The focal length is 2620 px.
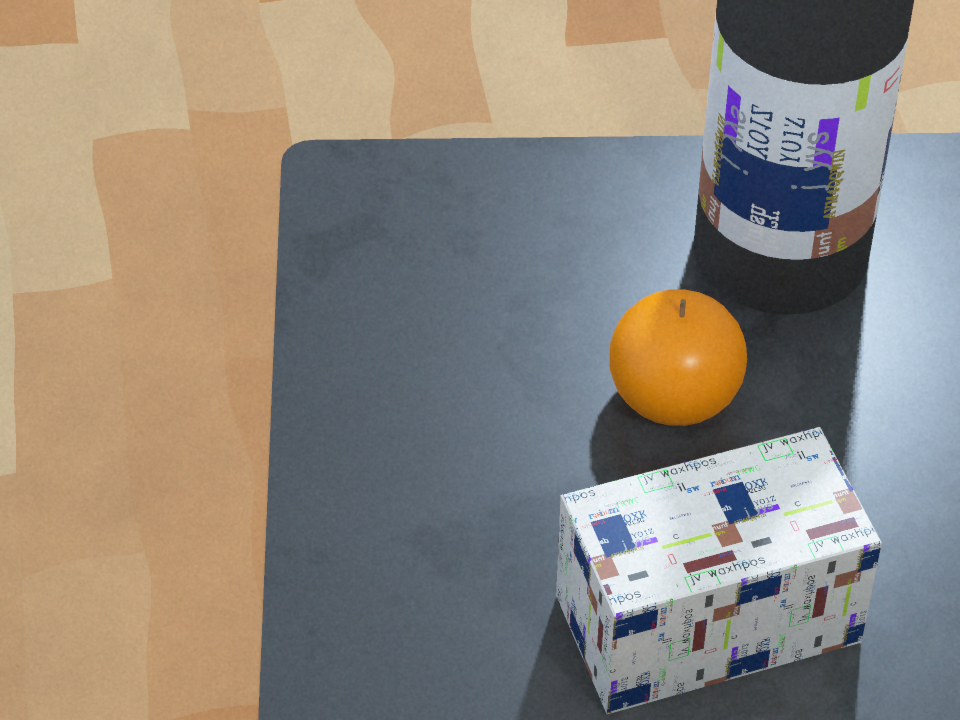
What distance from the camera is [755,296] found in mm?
1277

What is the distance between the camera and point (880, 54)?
1.162 metres

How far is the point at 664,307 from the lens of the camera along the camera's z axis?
1207mm

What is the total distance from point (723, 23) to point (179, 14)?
36.7 cm

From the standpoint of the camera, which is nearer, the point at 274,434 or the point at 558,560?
the point at 558,560

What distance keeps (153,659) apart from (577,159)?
1.196 feet

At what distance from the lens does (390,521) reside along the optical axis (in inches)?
47.24

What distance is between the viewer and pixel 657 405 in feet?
3.953

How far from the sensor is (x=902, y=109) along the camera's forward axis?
1376 millimetres

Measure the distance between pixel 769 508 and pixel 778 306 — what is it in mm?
191

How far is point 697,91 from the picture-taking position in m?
1.384

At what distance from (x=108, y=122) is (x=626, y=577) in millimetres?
436

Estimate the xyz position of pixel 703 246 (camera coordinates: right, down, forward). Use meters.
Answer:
(0.110, -0.056, 1.287)

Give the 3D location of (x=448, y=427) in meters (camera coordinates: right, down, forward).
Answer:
(-0.015, 0.032, 1.236)

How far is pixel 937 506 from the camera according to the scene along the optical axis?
1207mm

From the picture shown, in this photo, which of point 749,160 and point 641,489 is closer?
point 641,489

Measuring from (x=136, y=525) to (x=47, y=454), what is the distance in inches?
2.41

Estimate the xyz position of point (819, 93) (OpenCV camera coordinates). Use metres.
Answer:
(0.152, -0.119, 1.168)

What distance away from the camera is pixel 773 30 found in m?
1.148

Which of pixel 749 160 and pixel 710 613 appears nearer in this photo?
pixel 710 613

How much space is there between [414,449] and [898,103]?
1.126 feet
